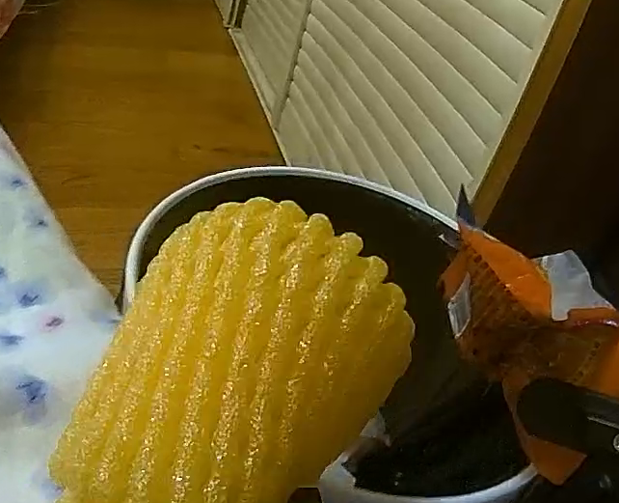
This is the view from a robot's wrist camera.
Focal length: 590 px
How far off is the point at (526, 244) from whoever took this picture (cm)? Somewhere near 63.4 cm.
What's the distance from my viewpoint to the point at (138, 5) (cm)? It's 183.4 cm away.
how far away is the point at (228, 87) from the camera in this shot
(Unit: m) About 1.463 m from the camera.
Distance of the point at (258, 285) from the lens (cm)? Roughly 11.0 cm.
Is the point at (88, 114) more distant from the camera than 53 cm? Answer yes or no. yes
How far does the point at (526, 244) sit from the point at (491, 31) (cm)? Best guess: 23.1 cm.
